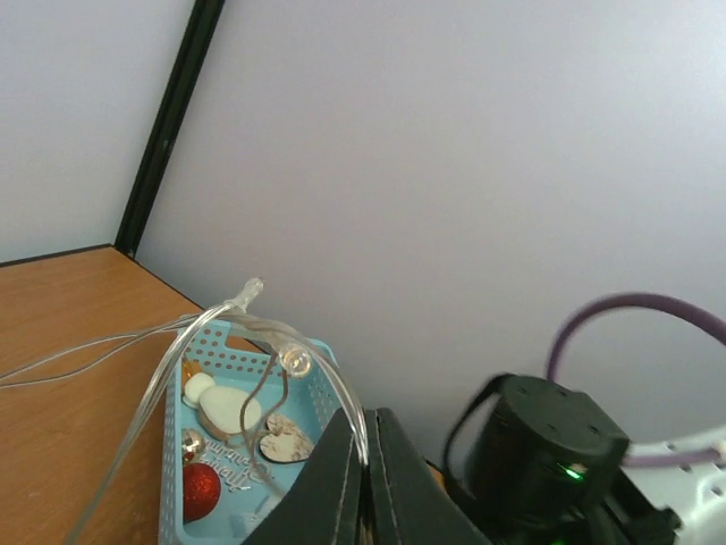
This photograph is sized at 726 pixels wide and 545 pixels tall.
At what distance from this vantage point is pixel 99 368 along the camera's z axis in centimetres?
51.8

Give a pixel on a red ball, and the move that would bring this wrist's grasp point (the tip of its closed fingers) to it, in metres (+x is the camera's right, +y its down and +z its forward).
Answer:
[202,488], offset (-0.144, 0.161, 0.305)

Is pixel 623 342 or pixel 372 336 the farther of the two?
pixel 372 336

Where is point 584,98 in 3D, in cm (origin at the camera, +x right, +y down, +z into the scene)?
(28.5, -22.2, 55.6)

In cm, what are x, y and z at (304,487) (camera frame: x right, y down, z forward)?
(-0.8, 3.0, 6.2)

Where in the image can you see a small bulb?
(296, 361)

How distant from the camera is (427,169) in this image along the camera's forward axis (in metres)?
0.634

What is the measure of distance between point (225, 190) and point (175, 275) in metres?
0.194

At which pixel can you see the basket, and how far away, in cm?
(261, 358), 60.6 cm

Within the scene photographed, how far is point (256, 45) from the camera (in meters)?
0.675

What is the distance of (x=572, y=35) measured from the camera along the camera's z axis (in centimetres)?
54.6

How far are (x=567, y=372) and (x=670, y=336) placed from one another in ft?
0.453

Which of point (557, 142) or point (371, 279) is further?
point (371, 279)

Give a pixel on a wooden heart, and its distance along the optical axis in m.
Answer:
[284,439], 0.547 m

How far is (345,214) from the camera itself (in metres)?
0.685

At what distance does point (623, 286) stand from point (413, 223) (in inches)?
11.62

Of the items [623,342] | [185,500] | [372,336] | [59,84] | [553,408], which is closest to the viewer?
[553,408]

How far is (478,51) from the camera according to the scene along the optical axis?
58.3 centimetres

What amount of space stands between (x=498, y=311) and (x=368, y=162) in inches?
11.41

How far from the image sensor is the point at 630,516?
0.865 feet

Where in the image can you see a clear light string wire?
(354, 414)

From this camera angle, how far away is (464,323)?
2.174 feet
